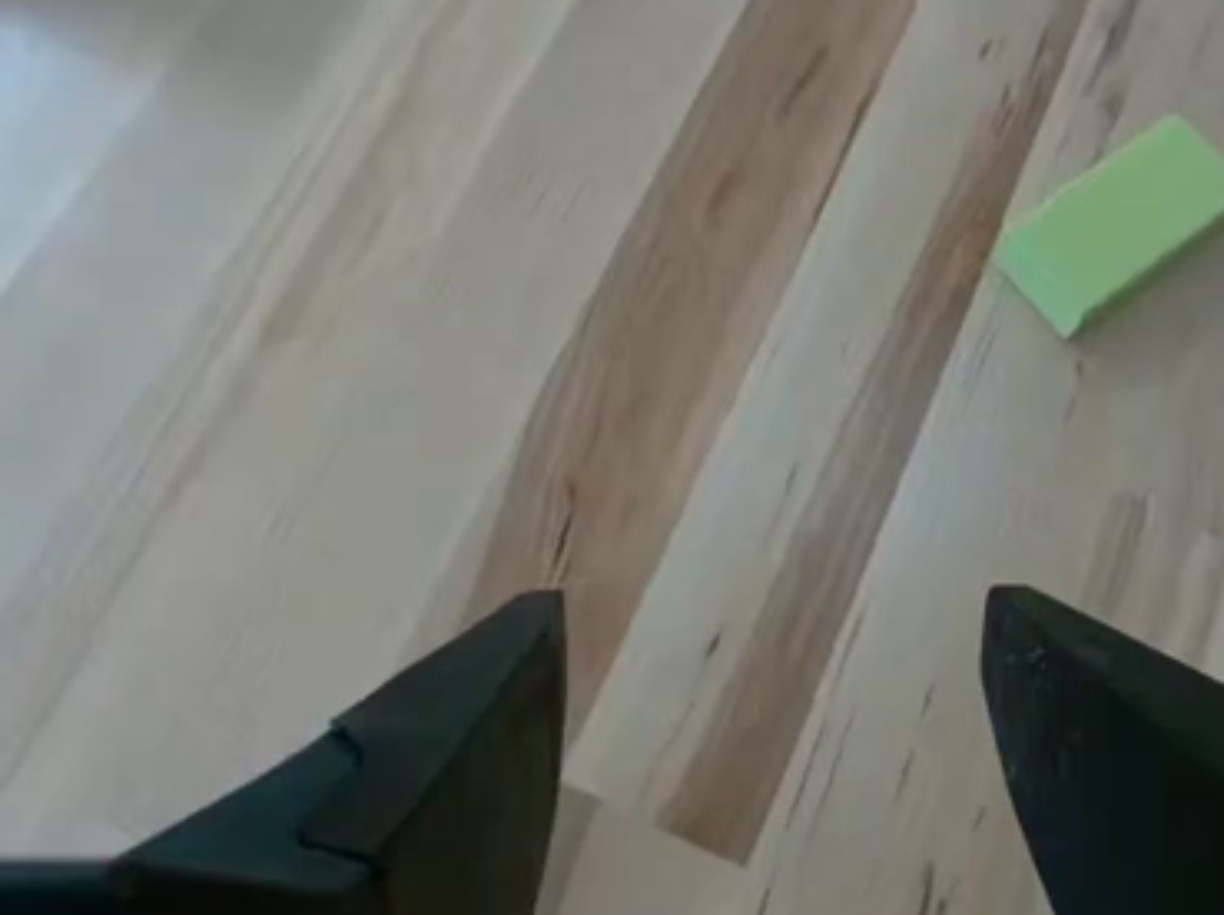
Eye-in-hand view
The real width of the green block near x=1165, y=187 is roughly 3 cm.
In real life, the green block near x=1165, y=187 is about 6 cm long.
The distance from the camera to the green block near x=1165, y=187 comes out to 27 cm.
